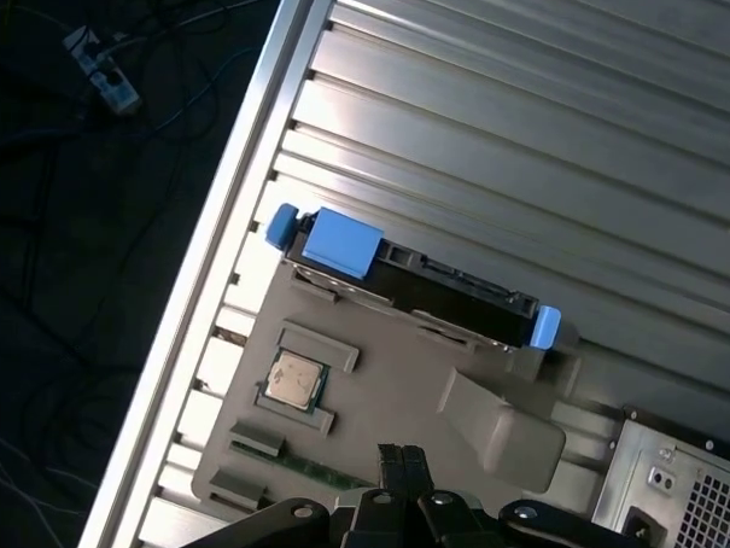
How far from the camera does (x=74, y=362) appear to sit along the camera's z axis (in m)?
1.121

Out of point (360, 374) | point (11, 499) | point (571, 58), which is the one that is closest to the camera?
point (360, 374)

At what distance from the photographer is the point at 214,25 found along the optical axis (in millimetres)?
1179

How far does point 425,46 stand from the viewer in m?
0.353

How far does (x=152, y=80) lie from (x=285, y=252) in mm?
1179

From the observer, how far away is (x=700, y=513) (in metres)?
0.262

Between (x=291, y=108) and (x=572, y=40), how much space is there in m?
0.215

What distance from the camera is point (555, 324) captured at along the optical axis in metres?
0.177

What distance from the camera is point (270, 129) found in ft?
1.134

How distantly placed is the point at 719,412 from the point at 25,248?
52.24 inches

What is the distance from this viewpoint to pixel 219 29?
1.180m

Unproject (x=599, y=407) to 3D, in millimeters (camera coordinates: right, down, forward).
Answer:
(169, 96, 340)

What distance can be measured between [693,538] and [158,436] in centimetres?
33.9

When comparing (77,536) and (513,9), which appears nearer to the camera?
(513,9)

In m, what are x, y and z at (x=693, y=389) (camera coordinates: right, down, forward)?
(0.239, 0.084, 0.341)

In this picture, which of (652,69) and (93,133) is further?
(93,133)

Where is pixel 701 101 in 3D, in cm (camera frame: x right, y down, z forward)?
(25.2, -12.9, 35.4)

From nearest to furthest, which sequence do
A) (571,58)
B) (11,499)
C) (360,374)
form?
(360,374) < (571,58) < (11,499)

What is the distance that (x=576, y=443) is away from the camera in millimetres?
338

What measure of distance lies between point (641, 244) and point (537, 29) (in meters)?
0.177

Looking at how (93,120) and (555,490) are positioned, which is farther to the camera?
(93,120)

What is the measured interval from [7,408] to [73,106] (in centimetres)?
73.1

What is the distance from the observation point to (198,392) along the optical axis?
1.104 feet
